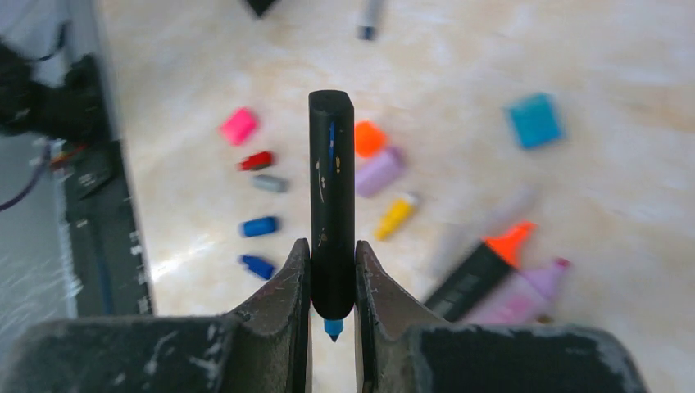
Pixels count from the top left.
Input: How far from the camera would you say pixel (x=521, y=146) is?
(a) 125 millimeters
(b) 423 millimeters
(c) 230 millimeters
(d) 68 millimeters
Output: (c)
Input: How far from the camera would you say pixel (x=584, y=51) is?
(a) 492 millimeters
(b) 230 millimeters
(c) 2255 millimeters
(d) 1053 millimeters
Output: (b)
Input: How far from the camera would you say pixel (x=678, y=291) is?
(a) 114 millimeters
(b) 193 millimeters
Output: (b)
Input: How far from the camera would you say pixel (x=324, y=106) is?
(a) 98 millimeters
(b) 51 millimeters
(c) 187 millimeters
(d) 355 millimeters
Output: (a)
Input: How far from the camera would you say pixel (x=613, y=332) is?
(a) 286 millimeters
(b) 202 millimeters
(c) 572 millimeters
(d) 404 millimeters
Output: (b)
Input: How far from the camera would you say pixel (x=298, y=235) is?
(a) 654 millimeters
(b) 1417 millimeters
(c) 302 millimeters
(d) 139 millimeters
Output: (c)
